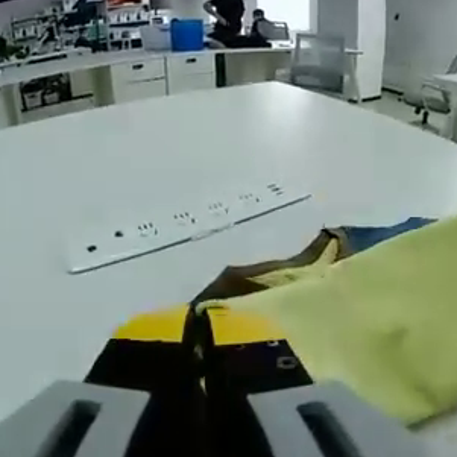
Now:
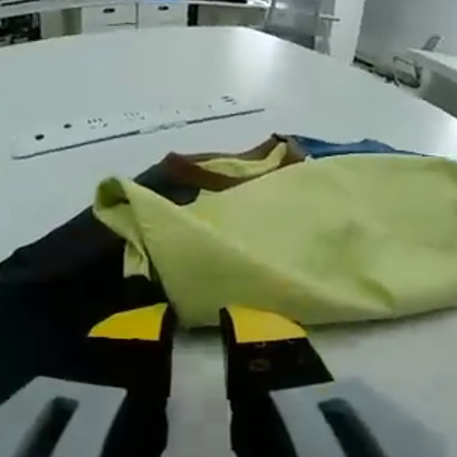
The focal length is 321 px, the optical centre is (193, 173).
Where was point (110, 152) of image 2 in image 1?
[164, 264]
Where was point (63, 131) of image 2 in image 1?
[114, 240]
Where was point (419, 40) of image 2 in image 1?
[444, 63]
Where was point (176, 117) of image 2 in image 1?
[226, 218]
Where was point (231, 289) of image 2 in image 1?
hidden
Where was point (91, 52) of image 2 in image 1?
[127, 128]
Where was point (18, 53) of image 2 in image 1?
[53, 130]
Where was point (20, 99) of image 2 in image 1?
[62, 193]
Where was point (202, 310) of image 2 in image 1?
hidden
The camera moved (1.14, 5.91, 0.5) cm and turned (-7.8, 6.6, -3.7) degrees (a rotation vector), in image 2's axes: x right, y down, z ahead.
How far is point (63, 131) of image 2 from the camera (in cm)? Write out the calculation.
In image 1: (114, 240)
Lens distortion: too large to triangulate
Depth ≈ 30.5 cm
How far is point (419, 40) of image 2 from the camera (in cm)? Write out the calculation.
In image 1: (444, 63)
Lens distortion: too large to triangulate
Depth ≈ 358.5 cm
